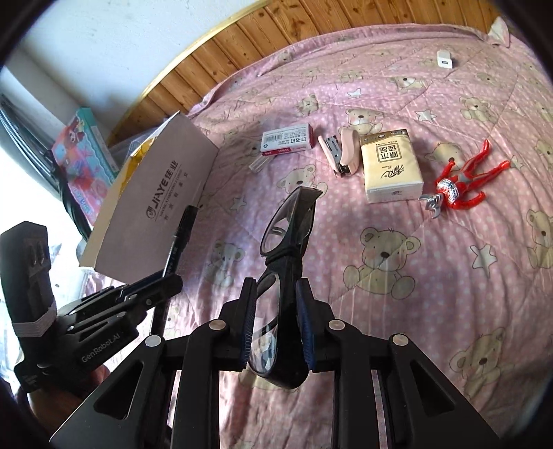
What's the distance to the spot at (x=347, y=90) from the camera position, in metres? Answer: 0.283 m
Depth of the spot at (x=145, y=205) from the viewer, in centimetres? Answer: 25.9 cm
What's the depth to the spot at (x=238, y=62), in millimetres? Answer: 497 mm
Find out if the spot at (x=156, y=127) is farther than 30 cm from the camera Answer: yes
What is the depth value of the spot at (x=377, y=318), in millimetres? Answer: 136 mm
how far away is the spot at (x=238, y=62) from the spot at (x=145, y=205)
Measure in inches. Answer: 21.2 in
